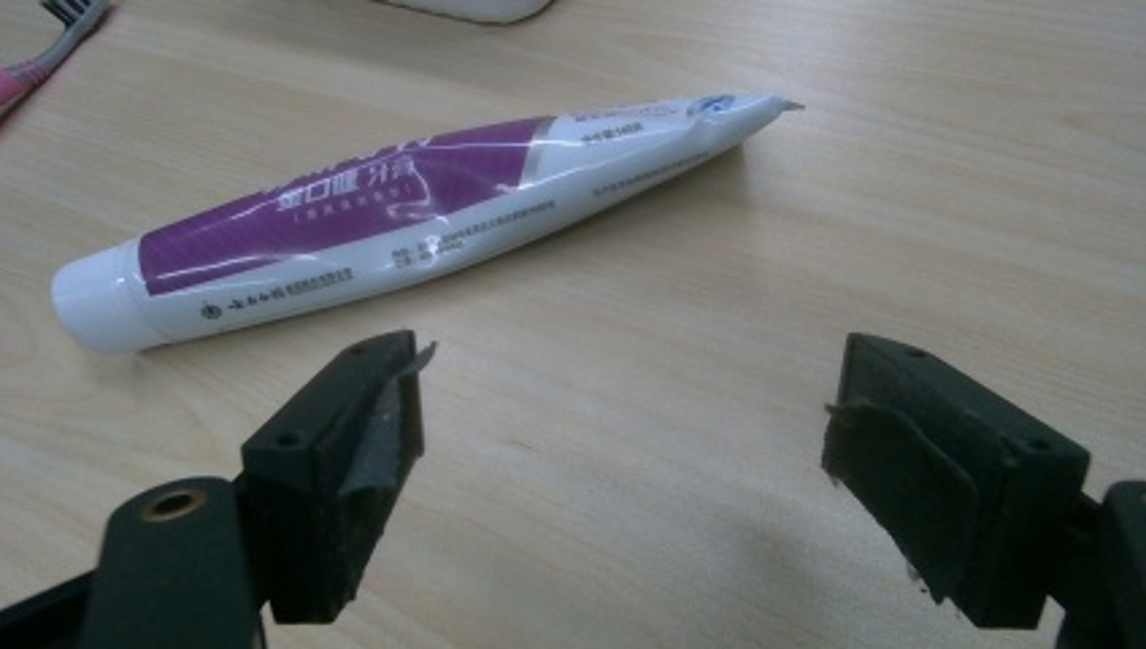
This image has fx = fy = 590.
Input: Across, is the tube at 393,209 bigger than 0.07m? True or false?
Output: false
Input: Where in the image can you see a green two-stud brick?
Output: green two-stud brick not visible
